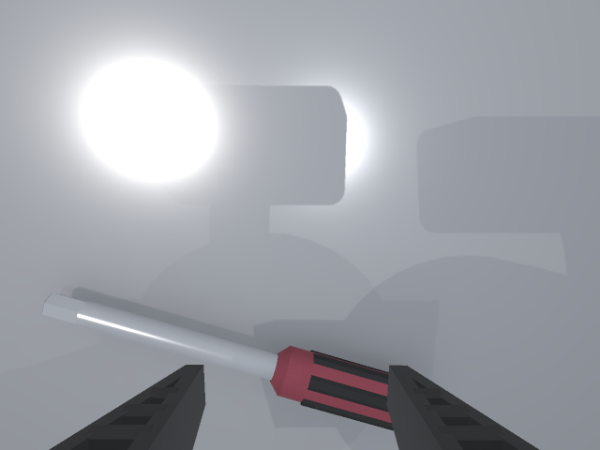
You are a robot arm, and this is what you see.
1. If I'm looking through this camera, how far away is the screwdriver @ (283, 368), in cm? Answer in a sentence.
In this image, the depth of the screwdriver @ (283, 368) is roughly 10.4 centimeters.
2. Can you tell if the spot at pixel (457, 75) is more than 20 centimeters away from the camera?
No.
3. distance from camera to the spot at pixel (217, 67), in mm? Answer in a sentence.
The spot at pixel (217, 67) has a depth from the camera of 99 millimeters.
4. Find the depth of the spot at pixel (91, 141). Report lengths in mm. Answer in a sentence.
In camera coordinates, the spot at pixel (91, 141) has a depth of 103 millimeters.
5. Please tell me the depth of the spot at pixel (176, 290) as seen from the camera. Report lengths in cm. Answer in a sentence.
From the lens, the spot at pixel (176, 290) is about 11.2 centimeters away.
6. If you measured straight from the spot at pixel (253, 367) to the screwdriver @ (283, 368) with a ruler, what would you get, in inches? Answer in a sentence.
The screwdriver @ (283, 368) lies at a distance from the spot at pixel (253, 367) of about 0.3 inches.
